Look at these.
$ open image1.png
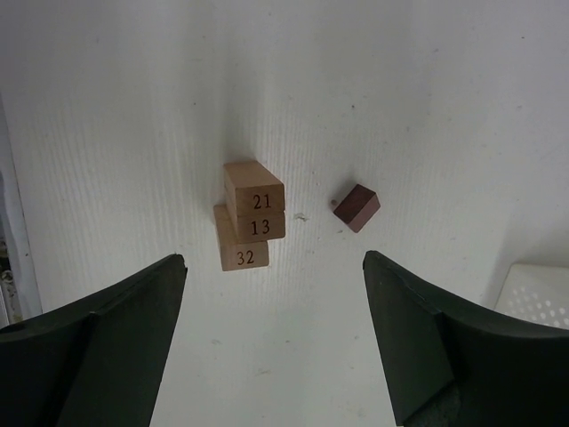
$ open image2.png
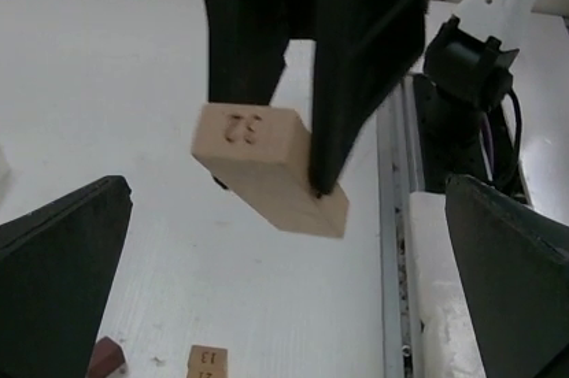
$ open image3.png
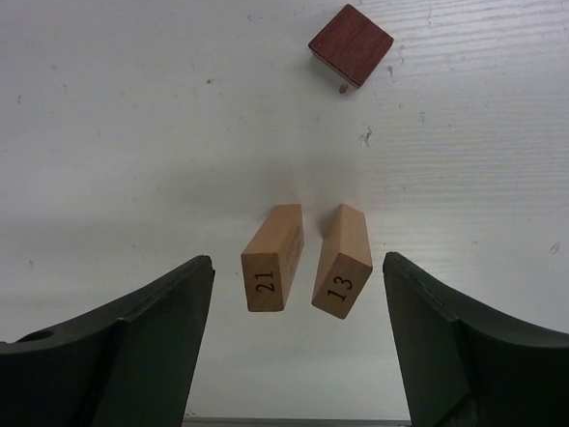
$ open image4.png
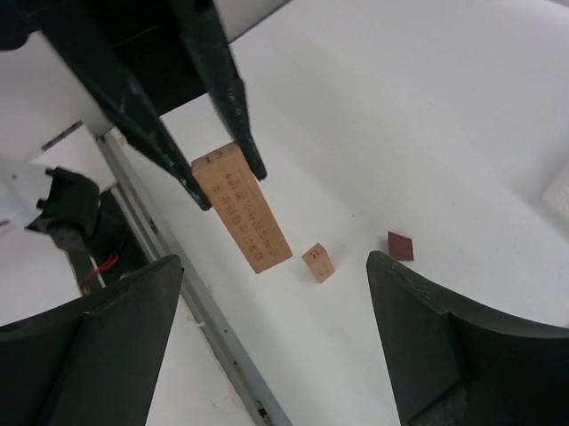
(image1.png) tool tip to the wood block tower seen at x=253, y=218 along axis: 0.030m
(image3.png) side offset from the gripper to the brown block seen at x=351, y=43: right: 0.024m
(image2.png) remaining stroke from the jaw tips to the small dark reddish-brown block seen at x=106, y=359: 0.037m
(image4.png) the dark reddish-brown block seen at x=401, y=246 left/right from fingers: right: 0.144m
